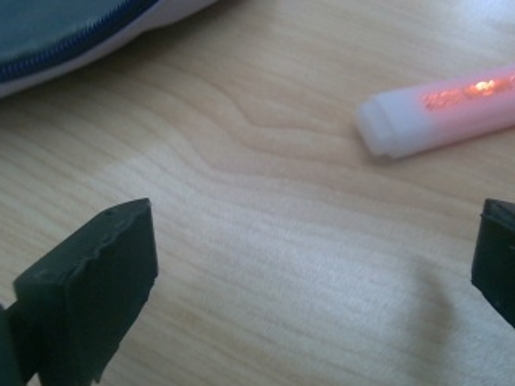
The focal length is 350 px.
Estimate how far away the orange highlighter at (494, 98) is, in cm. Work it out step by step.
Actual size ~ 2.2 cm
Edge pixels: (488, 72), (501, 128)
Size in the image = sqrt((501 - 488)**2 + (128 - 72)**2) = 57 px
Distance = focal length * actual size / size in the image = 350 * 2.2 / 57 = 13.5 cm
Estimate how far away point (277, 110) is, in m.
0.145
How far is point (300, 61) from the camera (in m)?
0.158
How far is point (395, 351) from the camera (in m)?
0.102
